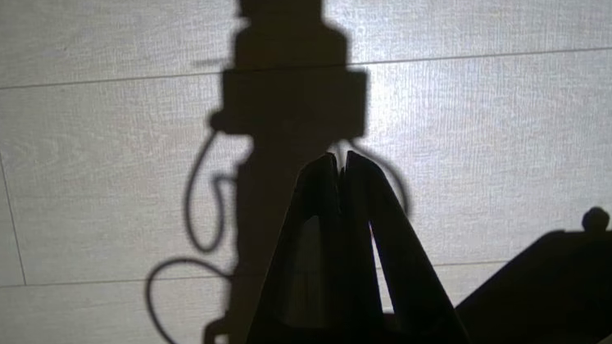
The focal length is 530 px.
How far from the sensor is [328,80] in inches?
19.31

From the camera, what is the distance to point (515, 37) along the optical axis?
482 millimetres

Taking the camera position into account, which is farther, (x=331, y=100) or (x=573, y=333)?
(x=573, y=333)

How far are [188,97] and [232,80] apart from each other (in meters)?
0.04

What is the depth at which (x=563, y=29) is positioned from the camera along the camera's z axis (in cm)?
48.1

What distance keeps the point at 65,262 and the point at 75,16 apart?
0.780ft

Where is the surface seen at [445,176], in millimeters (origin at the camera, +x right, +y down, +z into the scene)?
(131, 4, 508)

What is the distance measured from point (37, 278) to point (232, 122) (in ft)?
0.85

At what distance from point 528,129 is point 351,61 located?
0.18 metres

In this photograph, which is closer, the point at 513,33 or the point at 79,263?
the point at 513,33

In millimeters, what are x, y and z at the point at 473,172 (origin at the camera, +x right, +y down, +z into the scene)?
(158, 0, 507)

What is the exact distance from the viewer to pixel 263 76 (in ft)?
1.60

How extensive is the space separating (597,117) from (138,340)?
49.7 centimetres

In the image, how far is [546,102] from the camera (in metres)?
0.49

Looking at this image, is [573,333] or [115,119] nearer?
[115,119]

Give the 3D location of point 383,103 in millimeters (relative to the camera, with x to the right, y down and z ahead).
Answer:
(70, -63, 495)

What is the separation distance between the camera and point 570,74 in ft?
1.60

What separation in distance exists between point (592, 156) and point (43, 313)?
564mm

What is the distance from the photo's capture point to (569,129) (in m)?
0.50

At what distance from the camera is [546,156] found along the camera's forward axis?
504 millimetres

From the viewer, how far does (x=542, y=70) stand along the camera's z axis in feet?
1.60
